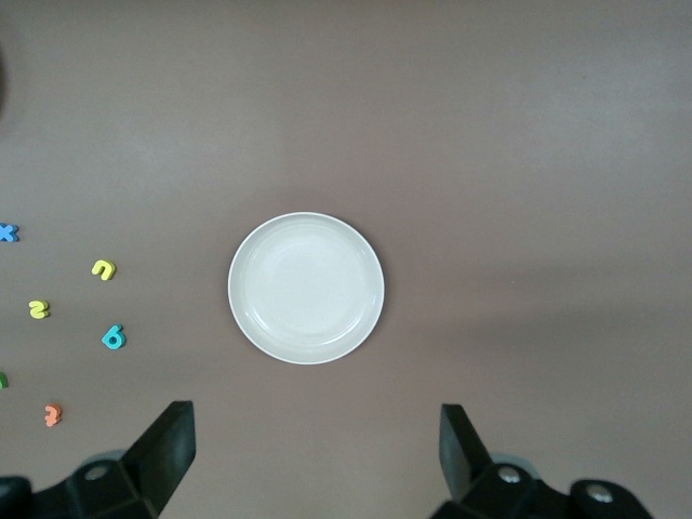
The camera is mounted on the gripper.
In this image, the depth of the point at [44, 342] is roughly 0.580 m.
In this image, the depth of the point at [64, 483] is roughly 0.107 m.
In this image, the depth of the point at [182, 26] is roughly 0.511 m.
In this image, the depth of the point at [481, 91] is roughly 0.515 m.
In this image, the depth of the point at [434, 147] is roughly 0.527 m.
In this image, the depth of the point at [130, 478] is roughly 0.111 m.
